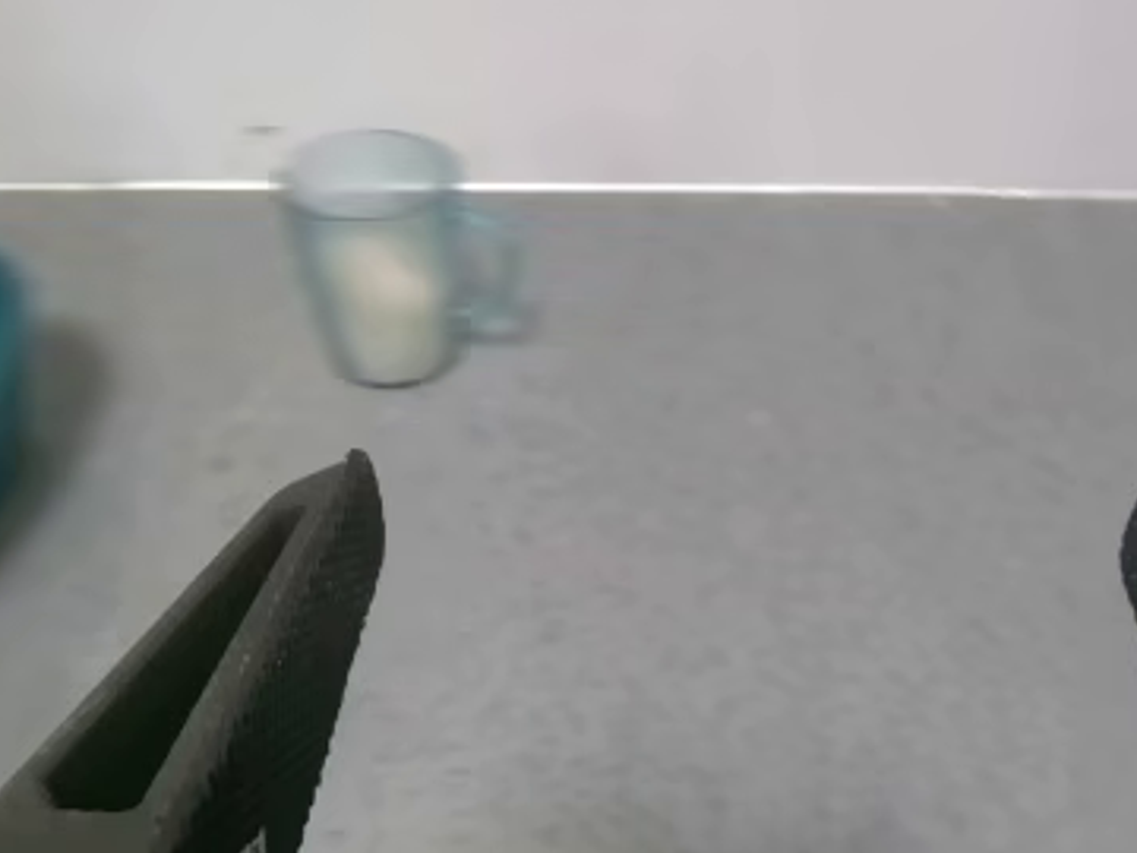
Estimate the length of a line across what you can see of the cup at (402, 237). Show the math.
Real size ≈ 12.7 cm
Edge pixels: (365, 129), (448, 368)
Size in the image = √((448 - 365)² + (368 - 129)²) = 253 px
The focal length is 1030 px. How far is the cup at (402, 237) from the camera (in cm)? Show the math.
Depth = focal length · real size / size in the image = 1030 · 12.7 / 253 = 51.7 cm
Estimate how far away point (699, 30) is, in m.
0.63
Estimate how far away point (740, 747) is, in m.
0.43
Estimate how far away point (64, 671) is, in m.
0.43
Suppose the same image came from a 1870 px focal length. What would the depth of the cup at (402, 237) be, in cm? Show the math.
Depth = focal length · real size / size in the image = 1870 · 12.7 / 253 = 93.9 cm
